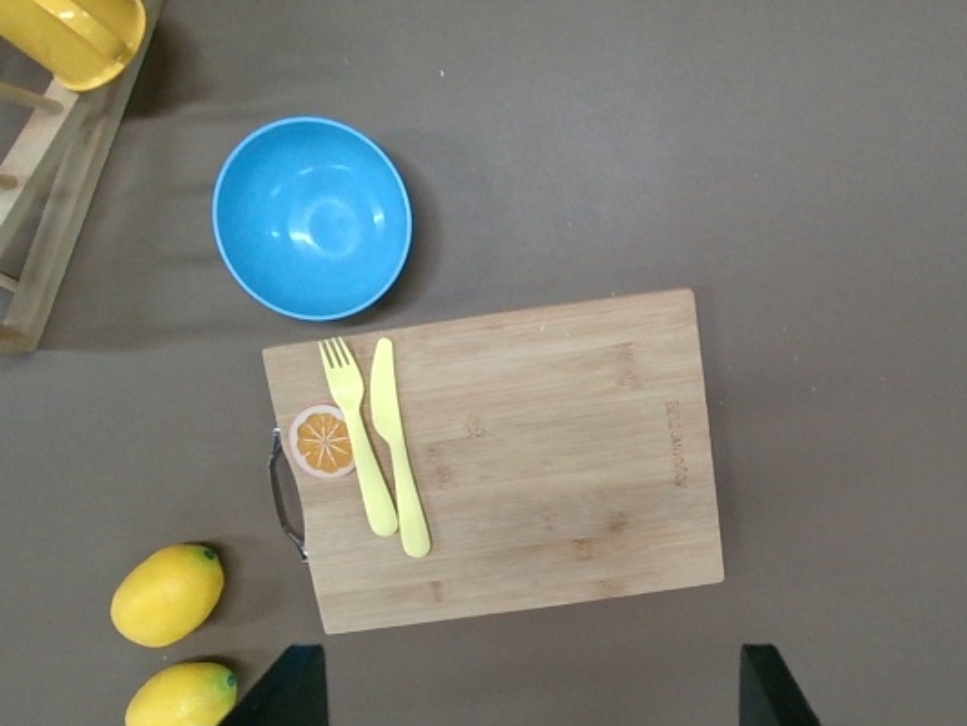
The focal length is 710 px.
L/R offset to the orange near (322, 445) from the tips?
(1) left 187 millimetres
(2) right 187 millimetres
(1) left 187 millimetres
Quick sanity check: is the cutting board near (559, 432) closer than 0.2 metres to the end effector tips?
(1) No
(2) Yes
(1) No
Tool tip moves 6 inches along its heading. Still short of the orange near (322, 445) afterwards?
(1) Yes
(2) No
(1) Yes
